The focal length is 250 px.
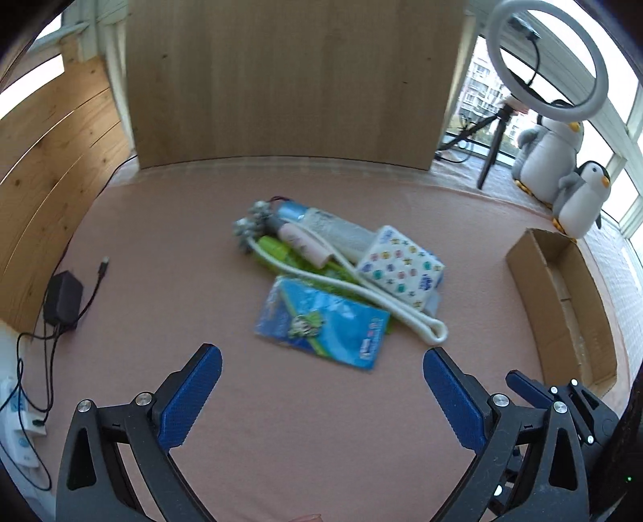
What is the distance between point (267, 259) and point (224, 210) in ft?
0.392

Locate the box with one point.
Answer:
(563,305)

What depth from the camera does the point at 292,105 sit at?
12.10 inches

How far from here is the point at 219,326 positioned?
0.692ft

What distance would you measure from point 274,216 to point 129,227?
0.225 m

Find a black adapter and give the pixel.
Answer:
(62, 296)

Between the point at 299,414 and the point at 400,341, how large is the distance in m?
0.112

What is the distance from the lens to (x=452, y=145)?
1.403ft

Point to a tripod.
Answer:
(546, 61)

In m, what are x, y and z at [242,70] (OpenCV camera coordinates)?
(-0.117, -0.296, 0.255)

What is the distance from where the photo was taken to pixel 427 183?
36.8 centimetres

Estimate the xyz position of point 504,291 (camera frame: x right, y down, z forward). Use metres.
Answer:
(0.239, 0.023, 0.262)

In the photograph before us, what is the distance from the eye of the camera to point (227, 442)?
0.512 feet

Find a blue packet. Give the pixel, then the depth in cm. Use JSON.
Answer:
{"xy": [322, 322], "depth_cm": 21.0}

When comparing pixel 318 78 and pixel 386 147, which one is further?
pixel 386 147

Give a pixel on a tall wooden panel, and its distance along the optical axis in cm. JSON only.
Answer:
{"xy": [288, 81], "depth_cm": 27.7}

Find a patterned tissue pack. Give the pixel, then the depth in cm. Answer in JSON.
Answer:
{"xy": [402, 266], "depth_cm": 21.7}

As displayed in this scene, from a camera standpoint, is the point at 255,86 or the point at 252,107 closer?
the point at 255,86

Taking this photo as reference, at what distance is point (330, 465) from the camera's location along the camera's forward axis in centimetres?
15.4

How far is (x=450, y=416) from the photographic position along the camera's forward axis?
0.249ft

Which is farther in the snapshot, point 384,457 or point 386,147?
point 386,147

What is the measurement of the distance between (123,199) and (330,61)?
38.6 cm

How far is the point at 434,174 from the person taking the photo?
390 mm
